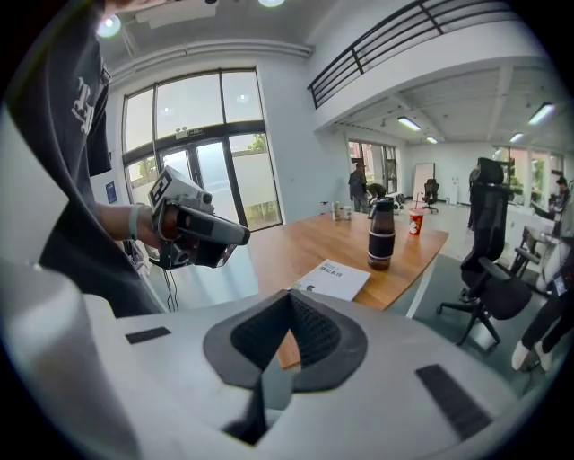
Q: Are the camera and the book at pixel 330,279 less than 3 feet apart? (Y/N)
A: Y
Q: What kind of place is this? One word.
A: Office
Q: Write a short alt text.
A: A fisheye view over a gripper shows a wooden table in an open office, with a person holding a device at left.
Q: farther from camera: pixel 331,147 than pixel 248,149? (Y/N)
A: Y
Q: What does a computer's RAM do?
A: Temporarily stores data in use
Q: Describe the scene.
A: A fisheye view shows a bright, high-ceilinged room with a wooden table holding a dark bottle, a red cup and a white booklet. On the left, someone in a dark shirt holds a grey and black device, while other people and black office chairs are visible on the right and in the background. Tall windows and a glass door let in daylight, and a railing runs along an upper level.
Q: Estimate the true distance between pixel 301,145 and the book at pixel 330,279. Tell me briefly.
A: It's about 11.1 feet.
Q: Depth estimate for pixel 301,145, please. Tell me briefly.
A: About 10.1 feet.
